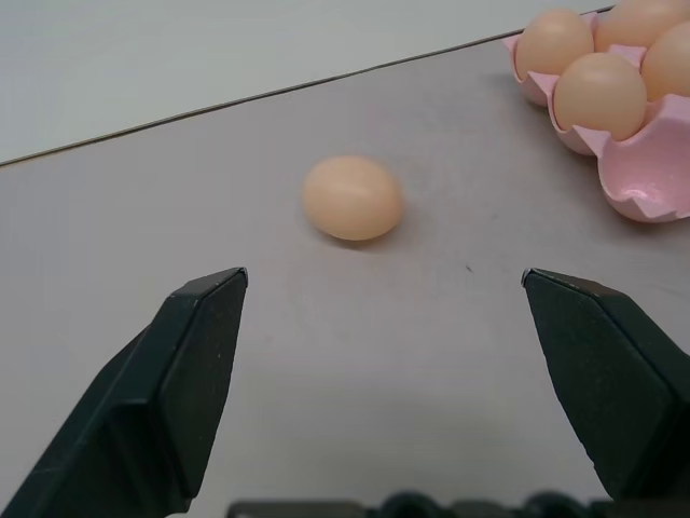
Can you tell how far the spot at (x=621, y=365) is from the camera? No need to be exact. Spell it out.
three inches
Can you tell how far the loose egg at (x=354, y=198) is from the camera? No need to be exact. Spell it out.
seven inches
Can you tell how far the spot at (x=617, y=160) is from the camera? No need to be exact. Spell it out.
eight inches
Can you tell how far the spot at (x=181, y=315) is from the camera? No need to be exact. Spell it out.
three inches
Can you tell how far the spot at (x=628, y=432) is from the camera? No need to be exact. Spell it out.
three inches
Can you tell how far the spot at (x=388, y=75) is from the camera? No need to be exact. Spell it out.
eleven inches
When you look at this photo, can you tell me which of the two, the spot at (x=440, y=353) or the spot at (x=399, y=249), is positioned farther away from the camera that took it?
the spot at (x=399, y=249)
